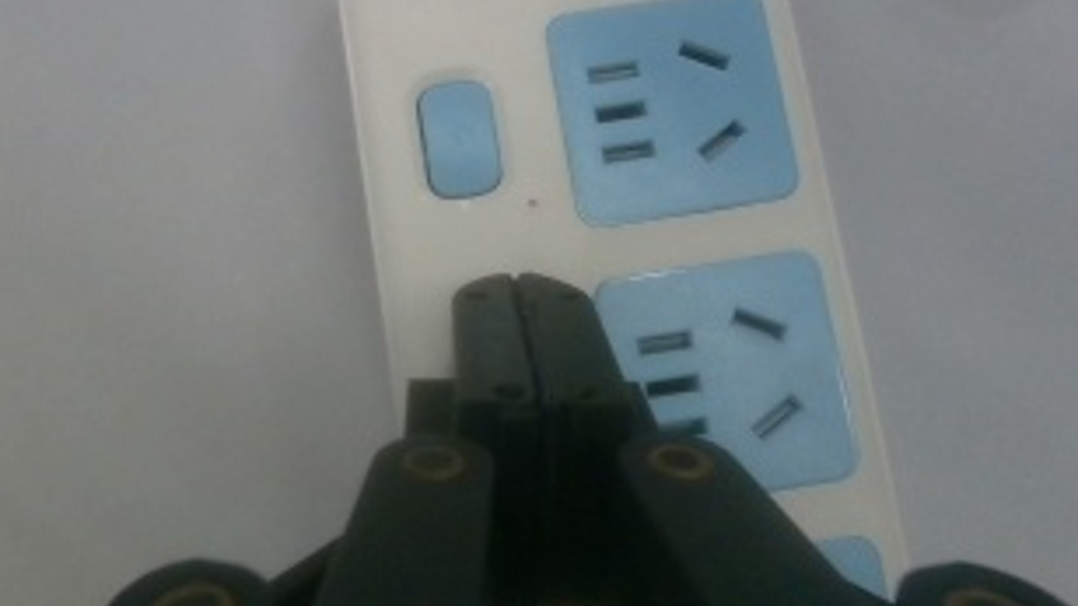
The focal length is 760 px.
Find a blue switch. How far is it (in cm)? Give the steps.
Pixel: (453, 138)
Edge pixels: (450, 80), (467, 198)
Size in the image = √((467 - 450)² + (198 - 80)²) = 119 px
Physical size ≈ 1.9 cm
Distance = focal length × physical size / size in the image = 760 × 1.9 / 119 = 12.1 cm
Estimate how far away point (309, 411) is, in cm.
14.2
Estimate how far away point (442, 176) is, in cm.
11.6
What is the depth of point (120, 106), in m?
0.149
